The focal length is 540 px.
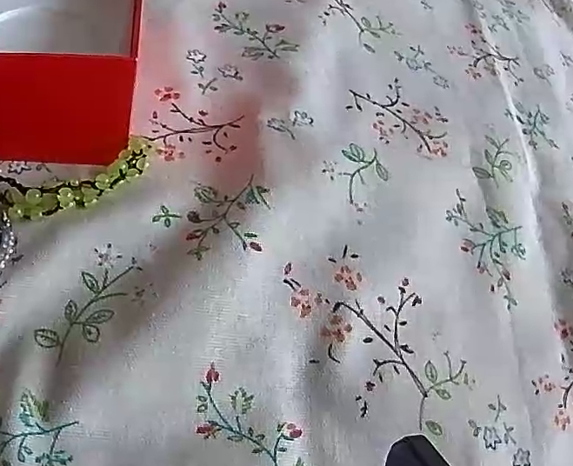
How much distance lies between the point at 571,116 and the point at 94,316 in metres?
0.32

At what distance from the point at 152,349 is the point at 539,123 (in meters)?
0.27

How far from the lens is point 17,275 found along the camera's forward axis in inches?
6.67

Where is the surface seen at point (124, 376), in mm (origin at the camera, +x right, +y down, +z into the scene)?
(-51, 46, 163)

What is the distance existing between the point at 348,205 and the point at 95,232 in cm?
10.0

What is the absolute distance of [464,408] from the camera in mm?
191

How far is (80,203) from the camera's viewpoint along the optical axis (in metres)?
0.19

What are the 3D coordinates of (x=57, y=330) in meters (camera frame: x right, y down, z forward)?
(-0.075, 0.032, 0.165)

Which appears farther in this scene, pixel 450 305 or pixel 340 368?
pixel 450 305

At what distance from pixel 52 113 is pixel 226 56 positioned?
10.6 cm

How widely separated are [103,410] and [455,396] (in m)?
0.13

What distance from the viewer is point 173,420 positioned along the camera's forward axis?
0.16 meters

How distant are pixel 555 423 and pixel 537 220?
10.3 cm

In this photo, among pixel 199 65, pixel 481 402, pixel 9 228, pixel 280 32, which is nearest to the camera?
pixel 9 228

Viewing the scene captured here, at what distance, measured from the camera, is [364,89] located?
0.27 metres

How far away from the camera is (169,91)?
23.6 centimetres

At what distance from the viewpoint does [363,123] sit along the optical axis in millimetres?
252

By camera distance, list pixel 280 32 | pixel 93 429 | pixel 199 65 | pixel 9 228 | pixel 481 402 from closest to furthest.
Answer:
pixel 93 429 → pixel 9 228 → pixel 481 402 → pixel 199 65 → pixel 280 32

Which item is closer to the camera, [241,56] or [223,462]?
[223,462]

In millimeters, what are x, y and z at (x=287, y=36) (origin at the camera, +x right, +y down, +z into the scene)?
(4, -102, 268)

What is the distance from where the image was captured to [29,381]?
0.503ft

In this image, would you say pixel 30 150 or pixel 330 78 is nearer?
pixel 30 150

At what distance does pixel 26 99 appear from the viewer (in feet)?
0.55
